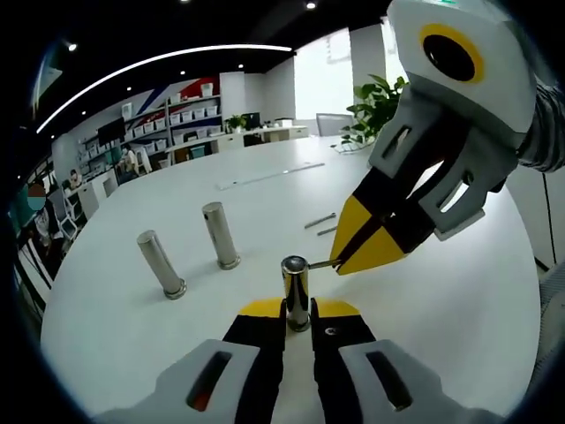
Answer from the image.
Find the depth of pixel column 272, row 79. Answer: 436.6 cm.
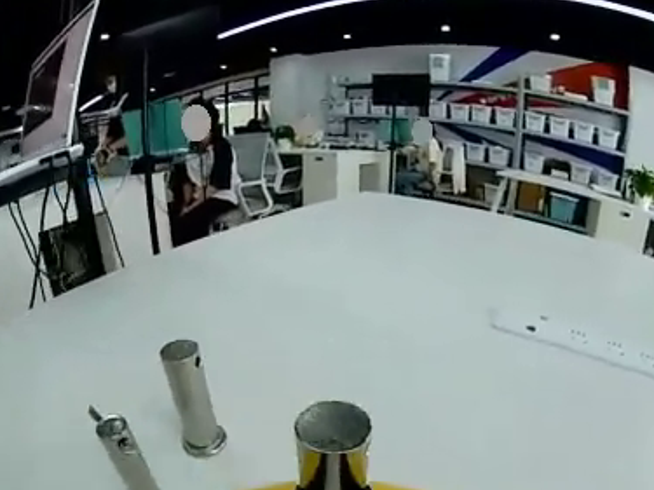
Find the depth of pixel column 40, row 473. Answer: 13.3 cm.
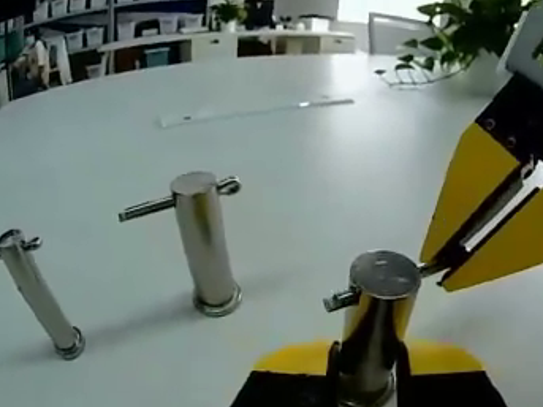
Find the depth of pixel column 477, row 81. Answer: 62.1 cm.
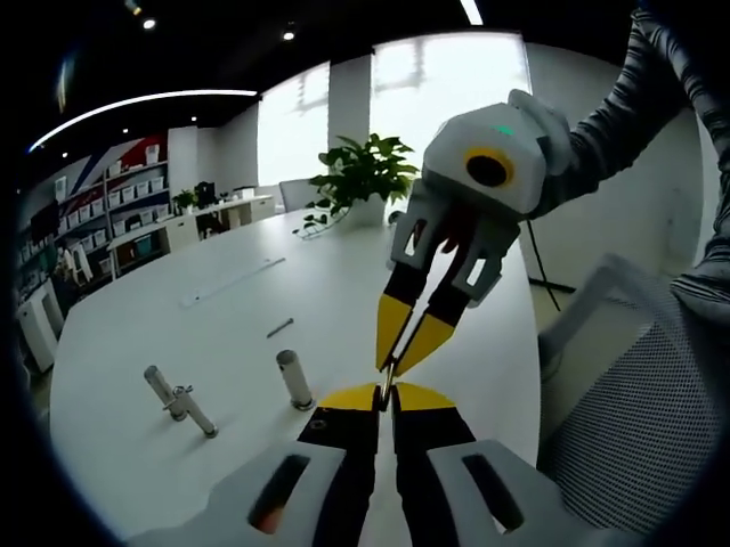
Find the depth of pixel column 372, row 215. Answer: 88.7 cm.
